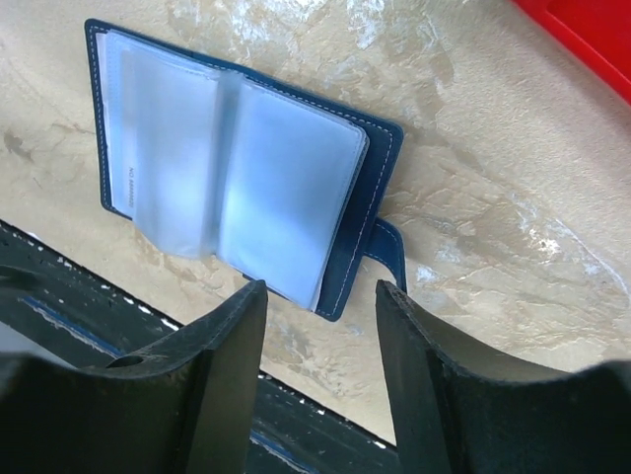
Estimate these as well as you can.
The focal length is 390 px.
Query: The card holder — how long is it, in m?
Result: 0.168 m
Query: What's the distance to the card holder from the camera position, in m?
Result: 0.178 m
